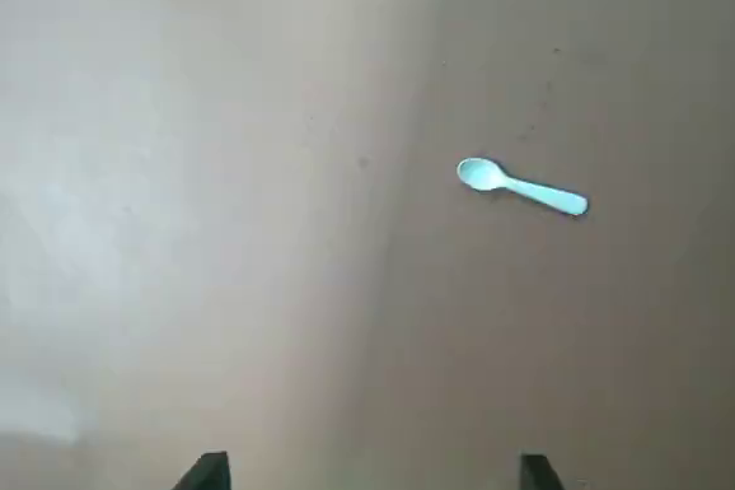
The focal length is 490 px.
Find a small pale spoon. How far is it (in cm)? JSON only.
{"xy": [523, 187], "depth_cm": 56.8}
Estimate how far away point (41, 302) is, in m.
0.598
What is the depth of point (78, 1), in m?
0.516
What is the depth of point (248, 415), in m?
0.640
